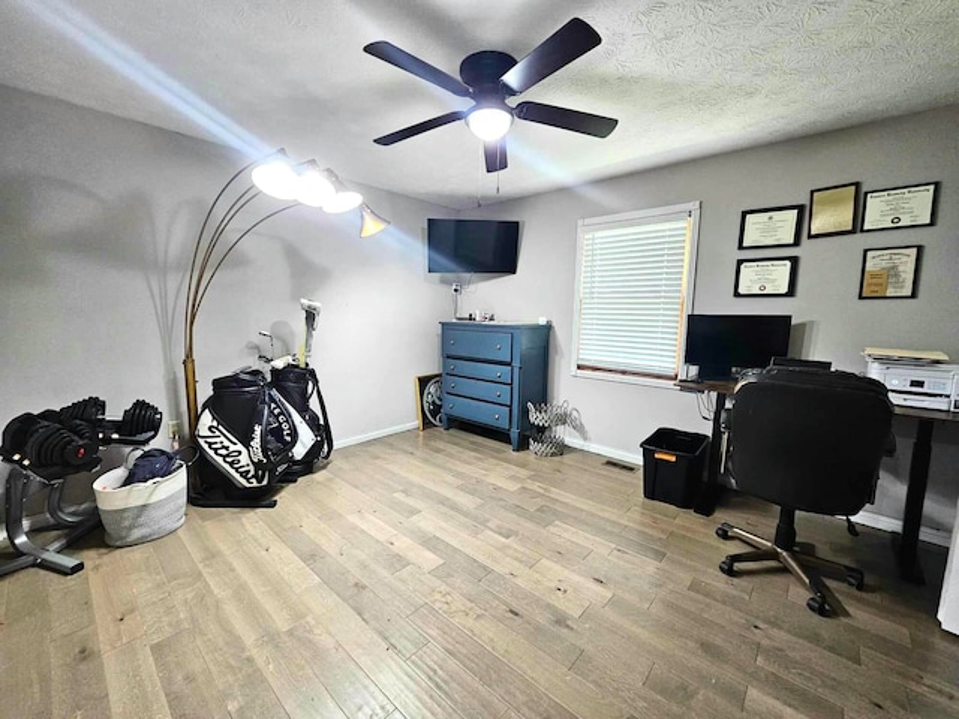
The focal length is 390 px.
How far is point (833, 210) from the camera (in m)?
2.307
